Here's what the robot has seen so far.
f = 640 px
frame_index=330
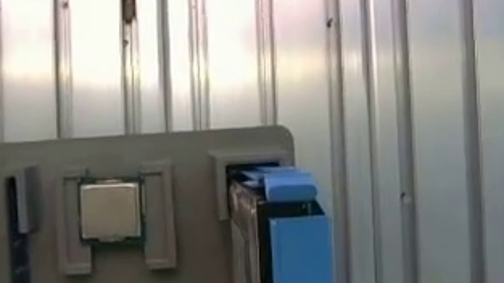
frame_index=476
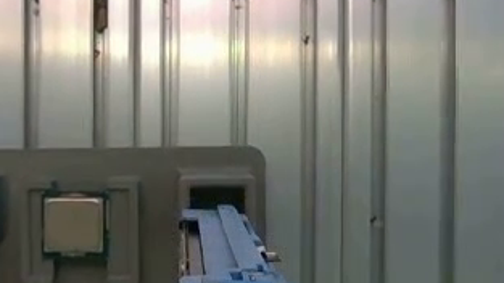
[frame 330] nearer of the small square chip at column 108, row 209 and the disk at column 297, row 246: the disk
